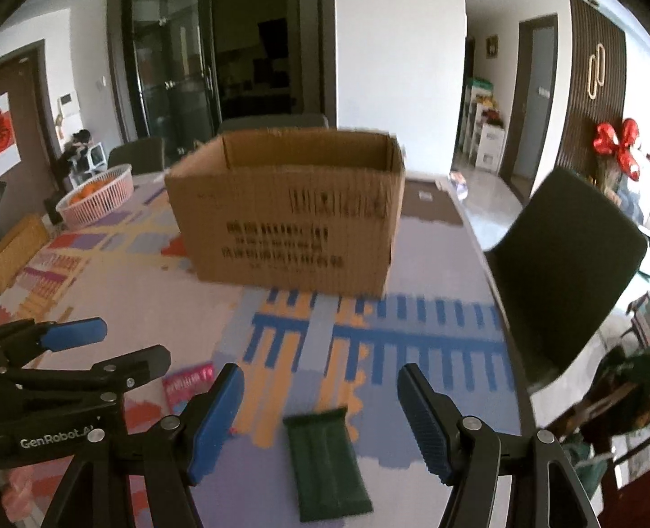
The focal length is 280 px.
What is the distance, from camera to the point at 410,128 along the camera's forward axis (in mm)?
1197

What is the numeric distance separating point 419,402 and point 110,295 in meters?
0.415

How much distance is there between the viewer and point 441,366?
9.24 inches

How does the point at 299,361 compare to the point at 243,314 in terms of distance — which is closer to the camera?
the point at 299,361

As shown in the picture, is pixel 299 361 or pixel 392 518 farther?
pixel 299 361

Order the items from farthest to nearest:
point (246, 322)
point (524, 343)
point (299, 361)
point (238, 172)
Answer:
point (524, 343) > point (246, 322) > point (299, 361) > point (238, 172)

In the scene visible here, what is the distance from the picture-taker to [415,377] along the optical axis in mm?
88

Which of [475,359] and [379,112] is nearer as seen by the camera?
[475,359]

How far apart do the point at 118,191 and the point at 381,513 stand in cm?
79.1

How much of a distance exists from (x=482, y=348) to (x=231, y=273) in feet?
0.952

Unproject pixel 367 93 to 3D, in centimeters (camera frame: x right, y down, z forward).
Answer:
(20.0, -81.5, 112.8)

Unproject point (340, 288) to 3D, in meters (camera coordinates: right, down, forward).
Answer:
(0.016, 0.026, 0.298)

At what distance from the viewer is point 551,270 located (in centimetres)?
49.3

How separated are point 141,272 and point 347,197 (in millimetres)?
323

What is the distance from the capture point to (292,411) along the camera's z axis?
0.205m

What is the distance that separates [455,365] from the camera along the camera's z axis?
9.20 inches

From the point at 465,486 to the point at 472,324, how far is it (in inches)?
10.47

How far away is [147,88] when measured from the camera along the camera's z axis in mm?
1332

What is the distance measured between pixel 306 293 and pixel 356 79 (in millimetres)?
1208

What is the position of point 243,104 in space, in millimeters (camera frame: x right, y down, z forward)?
(-977, -1996, 2923)

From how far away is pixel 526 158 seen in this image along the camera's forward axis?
242.5 centimetres

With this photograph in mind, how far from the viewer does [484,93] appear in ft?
9.117

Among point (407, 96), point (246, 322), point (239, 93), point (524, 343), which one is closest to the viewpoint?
point (246, 322)
